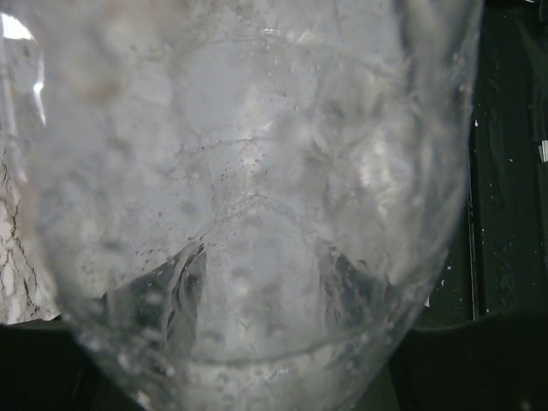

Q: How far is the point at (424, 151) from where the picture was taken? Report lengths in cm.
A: 26.1 cm
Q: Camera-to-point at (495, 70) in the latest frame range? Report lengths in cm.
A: 25.9 cm
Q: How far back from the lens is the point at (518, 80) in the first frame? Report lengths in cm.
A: 25.6 cm
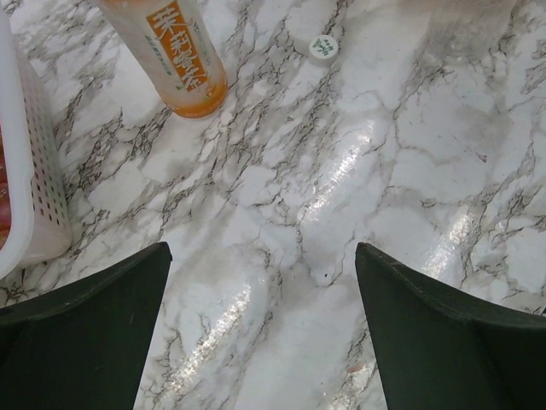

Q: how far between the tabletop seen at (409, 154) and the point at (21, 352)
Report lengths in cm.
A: 31.3 cm
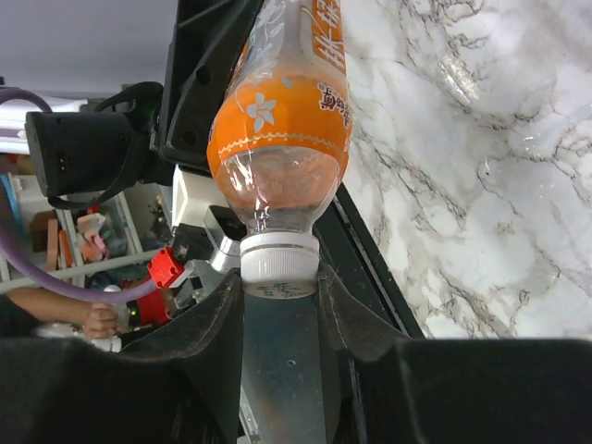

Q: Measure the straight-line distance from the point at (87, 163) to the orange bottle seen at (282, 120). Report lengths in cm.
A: 17.8 cm
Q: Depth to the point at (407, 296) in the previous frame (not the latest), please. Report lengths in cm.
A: 9.7 cm
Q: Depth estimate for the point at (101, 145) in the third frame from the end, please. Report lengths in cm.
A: 25.4 cm
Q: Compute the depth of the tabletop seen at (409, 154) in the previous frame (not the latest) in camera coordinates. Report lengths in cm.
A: 31.1 cm
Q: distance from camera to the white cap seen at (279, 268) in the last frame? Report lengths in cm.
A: 12.5 cm
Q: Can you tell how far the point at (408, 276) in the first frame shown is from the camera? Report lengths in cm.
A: 24.2 cm
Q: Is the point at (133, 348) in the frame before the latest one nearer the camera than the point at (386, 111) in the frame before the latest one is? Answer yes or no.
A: yes
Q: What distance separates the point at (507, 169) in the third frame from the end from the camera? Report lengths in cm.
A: 24.7 cm
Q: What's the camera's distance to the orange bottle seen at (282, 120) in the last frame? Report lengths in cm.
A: 12.4 cm
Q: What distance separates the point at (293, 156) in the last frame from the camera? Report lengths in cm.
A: 12.7 cm
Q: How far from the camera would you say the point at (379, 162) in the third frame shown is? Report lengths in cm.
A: 41.2 cm
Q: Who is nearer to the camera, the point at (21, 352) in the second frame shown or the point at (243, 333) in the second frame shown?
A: the point at (21, 352) in the second frame shown
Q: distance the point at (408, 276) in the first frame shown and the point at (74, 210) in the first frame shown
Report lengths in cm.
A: 25.4 cm
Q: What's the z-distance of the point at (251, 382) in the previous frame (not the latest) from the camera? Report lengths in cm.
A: 27.4 cm
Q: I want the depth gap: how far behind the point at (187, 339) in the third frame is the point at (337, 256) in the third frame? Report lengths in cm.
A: 42.1 cm
